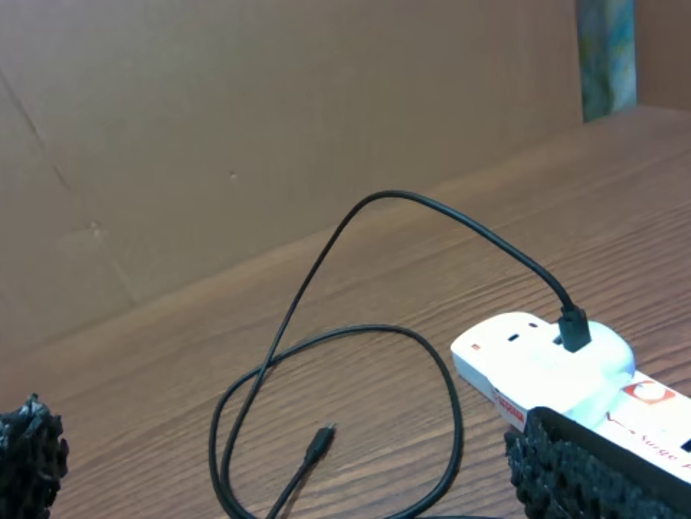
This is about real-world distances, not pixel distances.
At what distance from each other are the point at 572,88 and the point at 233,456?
624 mm

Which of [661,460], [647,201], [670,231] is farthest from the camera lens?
[647,201]

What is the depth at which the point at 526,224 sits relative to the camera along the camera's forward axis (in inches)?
19.97

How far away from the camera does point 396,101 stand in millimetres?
605

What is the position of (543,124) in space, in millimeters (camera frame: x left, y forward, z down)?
(-268, 666, -184)

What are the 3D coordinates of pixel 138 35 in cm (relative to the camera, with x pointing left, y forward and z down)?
(23.5, 50.6, -25.5)

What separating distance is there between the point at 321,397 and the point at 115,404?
0.219 metres

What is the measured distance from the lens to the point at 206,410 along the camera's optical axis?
1.285 feet

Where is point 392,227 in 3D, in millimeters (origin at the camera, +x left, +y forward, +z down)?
(-57, 595, -41)

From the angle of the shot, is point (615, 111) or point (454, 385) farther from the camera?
point (615, 111)

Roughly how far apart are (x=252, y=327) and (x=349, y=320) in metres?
0.109

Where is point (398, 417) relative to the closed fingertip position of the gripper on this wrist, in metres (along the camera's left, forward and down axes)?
(-0.046, 0.237, 0.075)

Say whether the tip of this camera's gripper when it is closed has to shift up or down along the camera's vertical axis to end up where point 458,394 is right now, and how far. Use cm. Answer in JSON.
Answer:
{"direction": "down", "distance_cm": 5.9}

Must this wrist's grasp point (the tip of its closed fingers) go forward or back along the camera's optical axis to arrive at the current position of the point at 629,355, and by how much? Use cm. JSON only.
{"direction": "forward", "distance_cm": 16.5}

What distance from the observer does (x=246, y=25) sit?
20.87 inches

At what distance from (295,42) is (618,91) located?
17.97 inches

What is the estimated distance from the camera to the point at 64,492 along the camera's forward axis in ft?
1.159

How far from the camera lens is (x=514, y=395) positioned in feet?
0.859

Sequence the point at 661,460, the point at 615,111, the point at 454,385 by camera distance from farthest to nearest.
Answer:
1. the point at 615,111
2. the point at 454,385
3. the point at 661,460

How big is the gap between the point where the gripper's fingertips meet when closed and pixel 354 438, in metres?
0.247

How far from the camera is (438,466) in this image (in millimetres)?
289

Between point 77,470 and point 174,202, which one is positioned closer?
point 77,470

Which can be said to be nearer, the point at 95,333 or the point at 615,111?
the point at 95,333

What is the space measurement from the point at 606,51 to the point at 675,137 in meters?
0.165

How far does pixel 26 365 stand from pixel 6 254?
0.481 feet

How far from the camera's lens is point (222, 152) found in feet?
1.886

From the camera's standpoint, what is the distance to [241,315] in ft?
1.689
